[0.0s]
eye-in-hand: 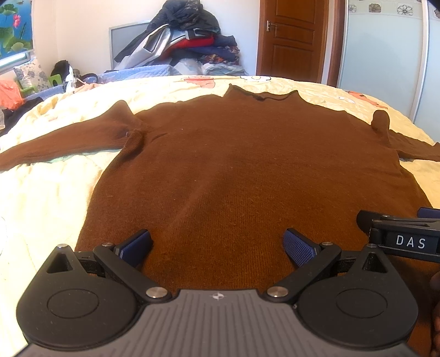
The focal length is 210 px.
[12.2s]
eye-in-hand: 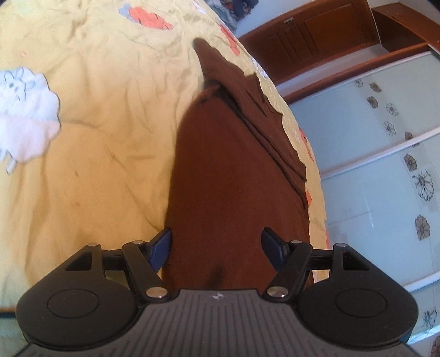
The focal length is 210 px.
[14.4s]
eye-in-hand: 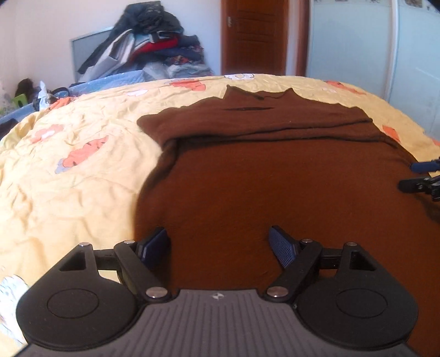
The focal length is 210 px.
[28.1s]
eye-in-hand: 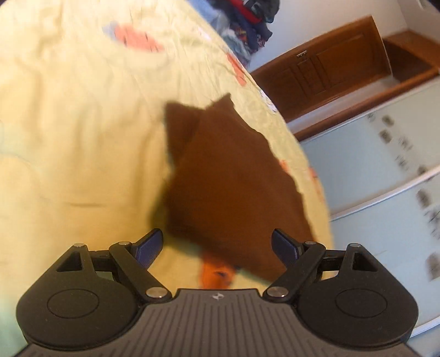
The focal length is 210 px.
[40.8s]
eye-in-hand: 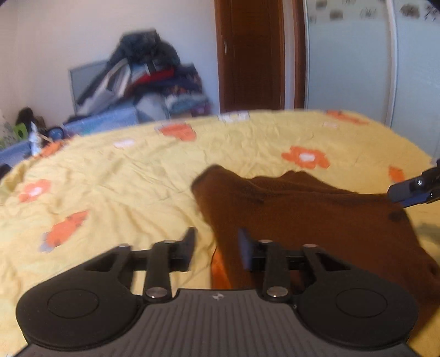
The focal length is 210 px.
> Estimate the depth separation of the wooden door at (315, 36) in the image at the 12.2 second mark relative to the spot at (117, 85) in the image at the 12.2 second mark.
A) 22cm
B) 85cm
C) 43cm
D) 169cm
D
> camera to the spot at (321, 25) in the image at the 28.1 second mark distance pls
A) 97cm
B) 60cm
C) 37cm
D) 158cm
D
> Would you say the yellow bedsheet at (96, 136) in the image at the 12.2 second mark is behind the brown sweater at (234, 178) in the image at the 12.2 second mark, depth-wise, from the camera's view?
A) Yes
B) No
B
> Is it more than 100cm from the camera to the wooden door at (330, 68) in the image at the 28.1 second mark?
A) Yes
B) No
A
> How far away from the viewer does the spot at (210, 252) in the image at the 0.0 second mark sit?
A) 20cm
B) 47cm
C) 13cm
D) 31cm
C
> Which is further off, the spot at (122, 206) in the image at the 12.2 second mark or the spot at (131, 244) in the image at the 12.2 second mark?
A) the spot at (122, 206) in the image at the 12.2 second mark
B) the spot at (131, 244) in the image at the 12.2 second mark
A
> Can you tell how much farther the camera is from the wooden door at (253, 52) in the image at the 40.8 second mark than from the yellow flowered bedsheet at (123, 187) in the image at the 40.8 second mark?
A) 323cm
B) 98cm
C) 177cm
C
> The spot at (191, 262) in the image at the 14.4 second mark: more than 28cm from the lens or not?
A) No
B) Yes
A
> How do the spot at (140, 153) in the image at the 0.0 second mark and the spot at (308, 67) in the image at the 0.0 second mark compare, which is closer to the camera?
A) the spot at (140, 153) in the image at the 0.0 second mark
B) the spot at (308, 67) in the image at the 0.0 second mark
A
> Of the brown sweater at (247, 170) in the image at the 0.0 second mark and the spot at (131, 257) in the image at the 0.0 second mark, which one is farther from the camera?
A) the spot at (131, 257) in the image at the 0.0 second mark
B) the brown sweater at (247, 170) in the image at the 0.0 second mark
B
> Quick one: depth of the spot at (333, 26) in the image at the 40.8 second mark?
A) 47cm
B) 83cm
B
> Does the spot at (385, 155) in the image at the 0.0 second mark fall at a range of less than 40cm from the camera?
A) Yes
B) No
A
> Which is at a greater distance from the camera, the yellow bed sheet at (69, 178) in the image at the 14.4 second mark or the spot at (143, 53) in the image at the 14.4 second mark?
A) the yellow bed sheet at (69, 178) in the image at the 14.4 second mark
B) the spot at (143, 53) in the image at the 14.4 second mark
B
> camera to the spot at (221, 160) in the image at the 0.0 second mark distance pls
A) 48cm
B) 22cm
B
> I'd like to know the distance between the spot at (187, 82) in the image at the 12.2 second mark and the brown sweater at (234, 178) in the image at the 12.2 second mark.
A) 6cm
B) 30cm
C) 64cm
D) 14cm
D
